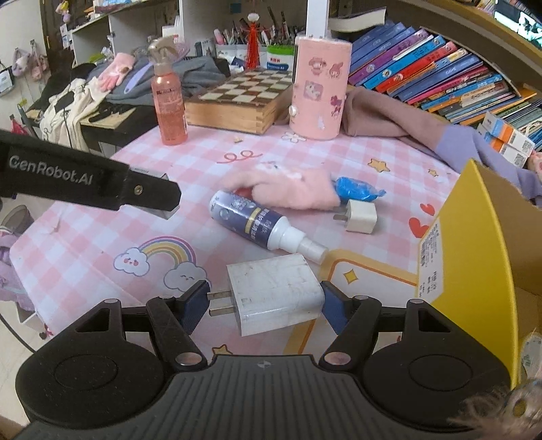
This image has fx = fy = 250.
1. What's the range from the camera to the spot at pixel (454, 363)? Answer in a sentence.
The estimated depth of the spot at pixel (454, 363) from the camera is 4.4 centimeters.
2. What distance is the spot at pixel (140, 103) from the camera at? Answer in a sentence.
From where the picture was taken, the spot at pixel (140, 103) is about 43.1 centimeters away.
3. How much distance lies between the spot at pixel (469, 224) and the spot at pixel (87, 238), point to point? Answer in a sentence.
The estimated distance from the spot at pixel (87, 238) to the spot at pixel (469, 224) is 36.1 centimeters.
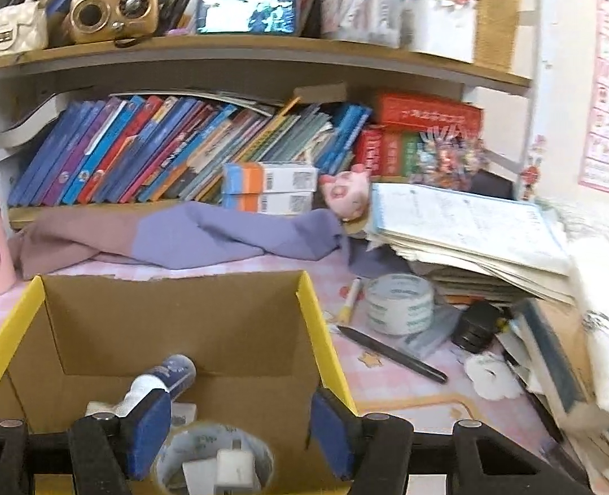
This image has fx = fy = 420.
4. What's the range from the camera to the spot at pixel (318, 219)? Answer in a sentence.
The estimated depth of the spot at pixel (318, 219) from the camera is 65.9 centimeters.
5. What distance is the spot at pixel (497, 169) from the camera at? Answer in a sentence.
From where the picture was taken, the spot at pixel (497, 169) is about 72.9 centimeters away.
6. How much distance lies between the spot at pixel (429, 267) and the spot at pixel (318, 219), point to point? Answer in a sentence.
The estimated distance from the spot at pixel (318, 219) to the spot at pixel (429, 267) is 21.3 centimeters.
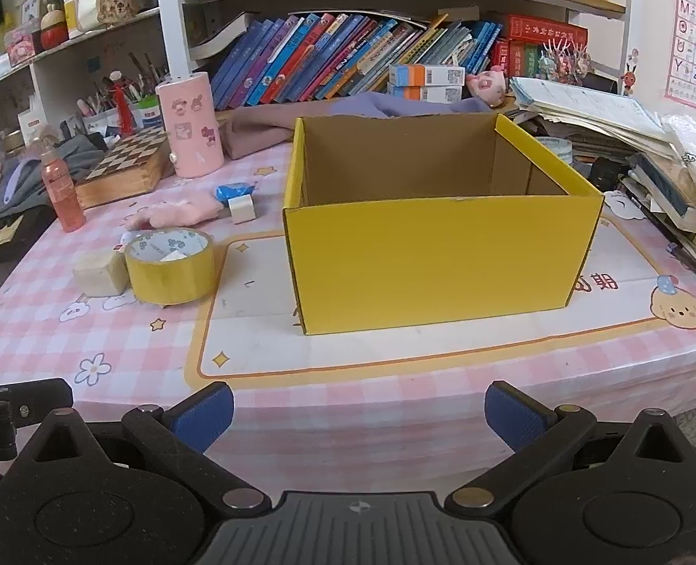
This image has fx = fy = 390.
7. What's the range from the camera to the spot at pixel (396, 19)? Answer in a sentence.
The estimated depth of the spot at pixel (396, 19) from the camera is 64.9 centimeters.
8. What distance is the spot at pixel (688, 338) from the camera at? Answer in a sentence.
From where the picture was taken, the spot at pixel (688, 338) is about 27.6 centimeters away.
9. How much distance lies between the spot at pixel (242, 458) and the spot at pixel (396, 19), point to point? Answer in a sentence.
The estimated distance from the spot at pixel (396, 19) to the spot at pixel (242, 458) is 78.1 centimeters.
